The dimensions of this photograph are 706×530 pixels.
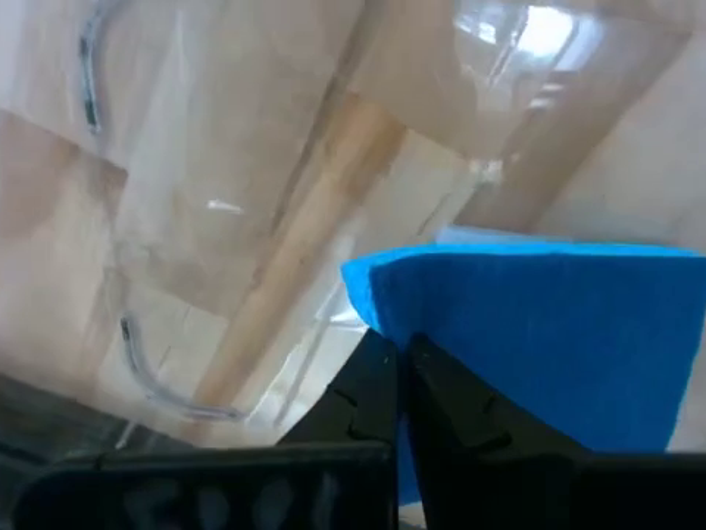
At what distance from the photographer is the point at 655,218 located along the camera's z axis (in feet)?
0.466

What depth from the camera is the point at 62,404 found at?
0.623 feet

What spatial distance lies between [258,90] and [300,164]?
23mm

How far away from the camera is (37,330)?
17.6 centimetres

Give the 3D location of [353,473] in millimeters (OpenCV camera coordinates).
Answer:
(0, 16, 35)

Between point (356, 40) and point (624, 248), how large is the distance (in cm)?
9.6

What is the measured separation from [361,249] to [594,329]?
0.071 meters

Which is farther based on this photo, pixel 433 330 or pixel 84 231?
pixel 84 231

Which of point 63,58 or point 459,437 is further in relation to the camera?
point 63,58

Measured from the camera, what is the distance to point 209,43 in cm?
12.9

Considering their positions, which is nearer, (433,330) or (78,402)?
(433,330)

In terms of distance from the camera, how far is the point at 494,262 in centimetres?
11.2

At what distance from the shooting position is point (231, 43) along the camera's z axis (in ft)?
0.423

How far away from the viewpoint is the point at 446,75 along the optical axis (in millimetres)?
128

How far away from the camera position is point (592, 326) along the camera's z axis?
0.412ft

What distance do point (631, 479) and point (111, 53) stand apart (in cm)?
15.1

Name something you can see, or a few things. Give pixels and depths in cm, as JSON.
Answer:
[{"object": "sponge", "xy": [556, 342], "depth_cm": 12.2}]

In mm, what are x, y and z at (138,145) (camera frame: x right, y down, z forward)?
(-64, -36, 143)
